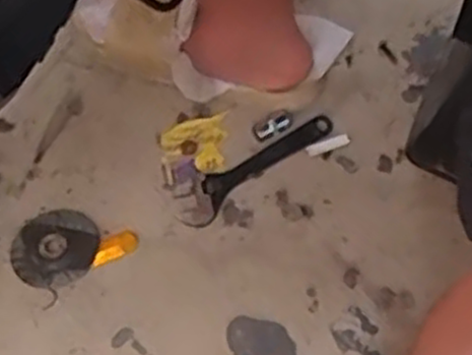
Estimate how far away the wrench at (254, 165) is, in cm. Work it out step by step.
Opposite edges: (180, 220), (322, 114)
Real span across the line of sight ≈ 19.2 cm
Span in the image = √((322 − 180)² + (220 − 114)²) = 177 px
Focal length ≈ 780 px
Distance from the camera = focal length × real span / span in the image = 780 × 19.2 / 177 = 84.6 cm
